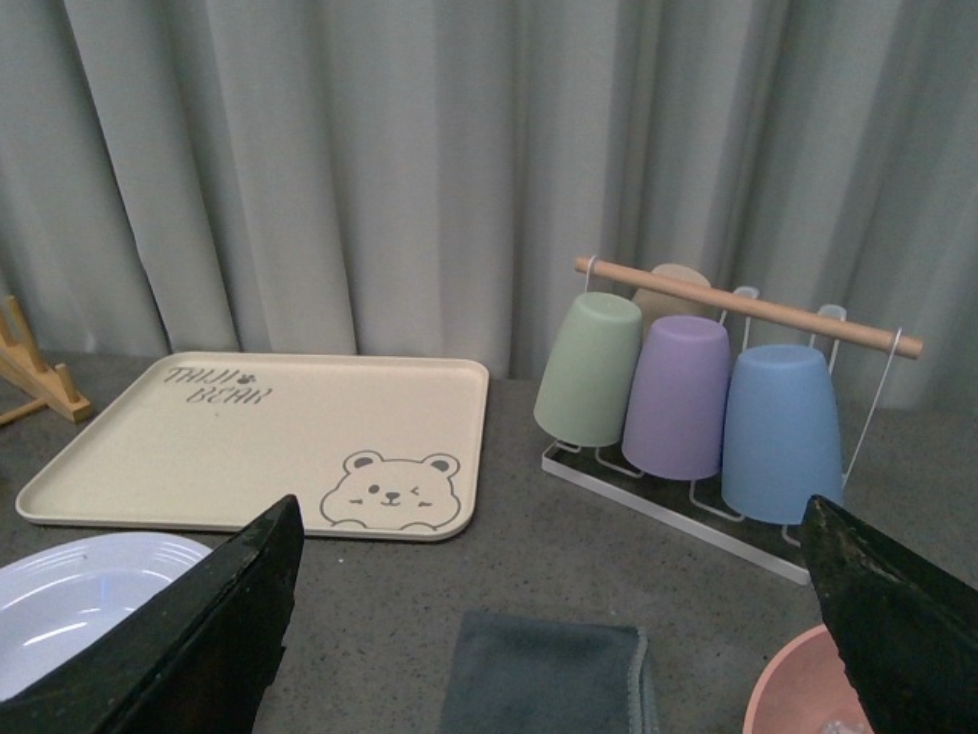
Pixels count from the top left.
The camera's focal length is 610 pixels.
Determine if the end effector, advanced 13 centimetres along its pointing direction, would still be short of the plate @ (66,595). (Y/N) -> Y
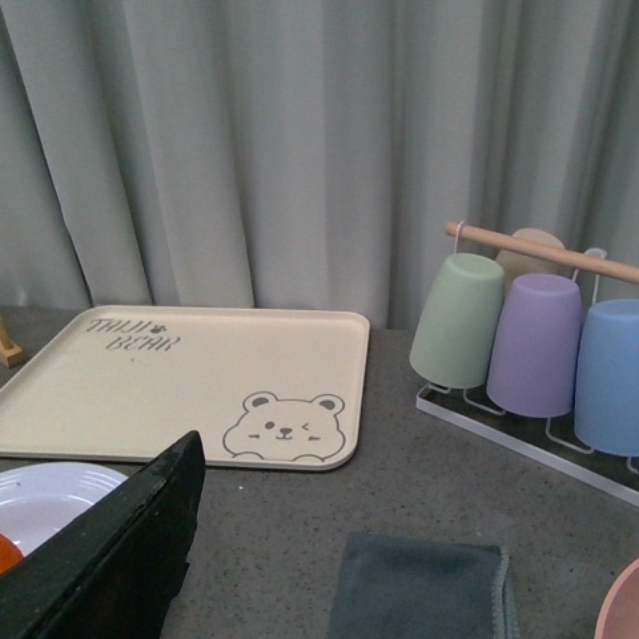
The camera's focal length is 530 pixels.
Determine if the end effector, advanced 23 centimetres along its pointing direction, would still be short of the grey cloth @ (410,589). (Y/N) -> N
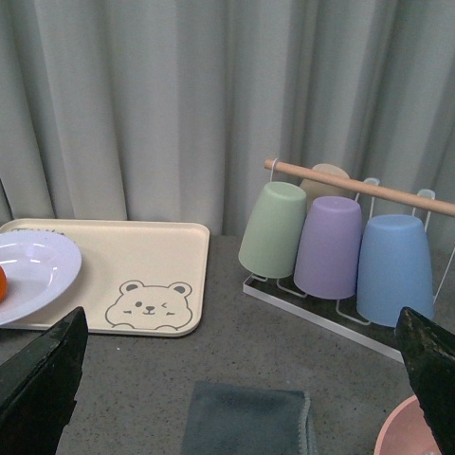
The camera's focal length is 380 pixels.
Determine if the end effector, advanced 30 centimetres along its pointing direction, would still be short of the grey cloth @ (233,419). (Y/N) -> N
